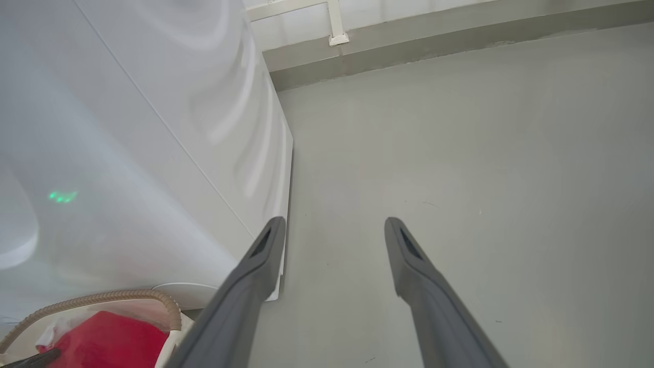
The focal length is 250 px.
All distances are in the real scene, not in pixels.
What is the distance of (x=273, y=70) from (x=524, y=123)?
2.369ft

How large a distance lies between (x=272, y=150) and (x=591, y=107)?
69.2cm

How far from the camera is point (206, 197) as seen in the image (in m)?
0.244

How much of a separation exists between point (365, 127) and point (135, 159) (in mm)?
544

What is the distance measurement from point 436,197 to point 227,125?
378 mm

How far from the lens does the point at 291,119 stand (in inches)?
28.89

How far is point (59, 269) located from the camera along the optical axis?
0.281 m

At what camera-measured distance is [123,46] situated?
0.560 ft

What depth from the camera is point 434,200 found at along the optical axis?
1.520 feet

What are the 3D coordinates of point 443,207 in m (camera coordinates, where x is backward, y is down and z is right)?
(-0.449, 0.044, 0.212)

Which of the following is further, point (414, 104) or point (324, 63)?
point (324, 63)

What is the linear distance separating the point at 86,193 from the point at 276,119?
0.378 meters

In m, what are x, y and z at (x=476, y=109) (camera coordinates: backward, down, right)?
(-0.593, -0.176, 0.363)

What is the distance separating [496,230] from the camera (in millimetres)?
401

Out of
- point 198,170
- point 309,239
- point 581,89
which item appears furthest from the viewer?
point 581,89

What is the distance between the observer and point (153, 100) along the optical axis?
0.192 metres

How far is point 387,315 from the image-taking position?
35.7 cm

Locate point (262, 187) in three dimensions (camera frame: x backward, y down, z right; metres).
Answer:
(-0.387, 0.007, -0.098)

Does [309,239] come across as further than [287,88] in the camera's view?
No

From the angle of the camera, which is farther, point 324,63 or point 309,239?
point 324,63

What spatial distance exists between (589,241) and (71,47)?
0.607 metres

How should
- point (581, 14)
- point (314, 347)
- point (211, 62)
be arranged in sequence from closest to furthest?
point (211, 62) → point (314, 347) → point (581, 14)

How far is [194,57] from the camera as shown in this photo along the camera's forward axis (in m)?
0.255
